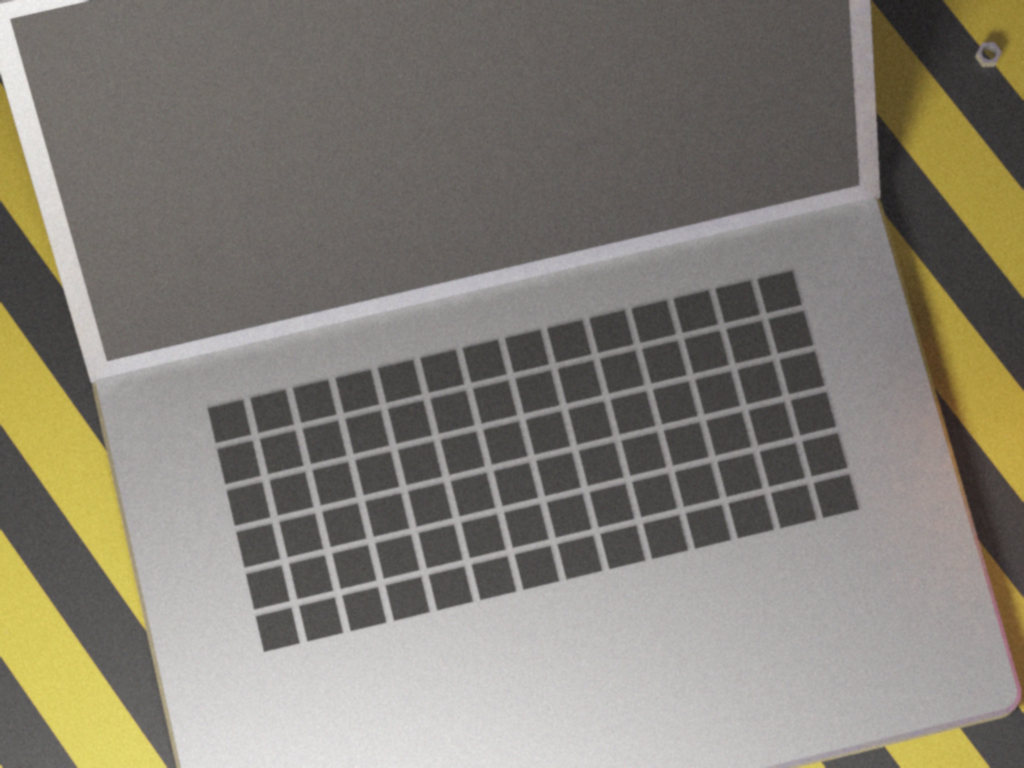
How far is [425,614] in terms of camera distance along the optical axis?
5.129 feet

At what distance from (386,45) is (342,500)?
20.9cm

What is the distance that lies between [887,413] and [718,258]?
0.101 metres

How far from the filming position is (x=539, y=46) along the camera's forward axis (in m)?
1.508

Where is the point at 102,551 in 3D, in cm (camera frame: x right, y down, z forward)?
(-17.7, 7.3, 158.3)

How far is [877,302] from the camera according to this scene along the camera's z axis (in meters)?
1.601

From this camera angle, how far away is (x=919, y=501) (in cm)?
157.6

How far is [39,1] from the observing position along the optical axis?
4.711ft

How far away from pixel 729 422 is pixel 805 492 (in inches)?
1.77

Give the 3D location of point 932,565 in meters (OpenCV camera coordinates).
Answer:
(0.181, 0.078, 1.569)

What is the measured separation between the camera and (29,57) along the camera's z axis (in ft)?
4.771

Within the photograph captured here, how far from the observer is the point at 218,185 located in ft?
5.004

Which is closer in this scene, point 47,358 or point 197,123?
point 197,123

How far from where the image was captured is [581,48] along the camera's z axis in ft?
4.966

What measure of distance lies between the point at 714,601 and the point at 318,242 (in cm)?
22.9

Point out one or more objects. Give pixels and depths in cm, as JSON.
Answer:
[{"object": "nut", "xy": [988, 47], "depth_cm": 164.3}]

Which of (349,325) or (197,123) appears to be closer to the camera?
(197,123)
